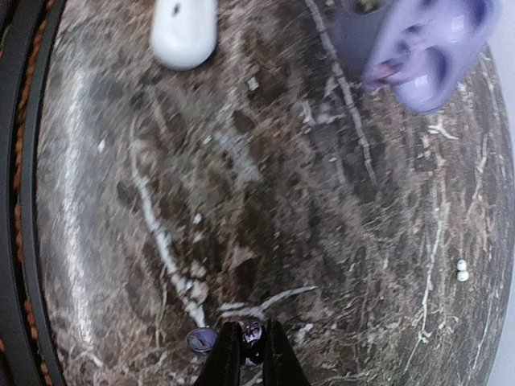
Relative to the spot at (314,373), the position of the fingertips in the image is higher.
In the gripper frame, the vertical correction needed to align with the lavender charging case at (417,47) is 102 millimeters up.
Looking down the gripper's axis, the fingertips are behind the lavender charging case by 34 millimeters.
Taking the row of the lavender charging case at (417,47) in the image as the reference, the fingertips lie below it.
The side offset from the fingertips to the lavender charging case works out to 62 millimeters right.
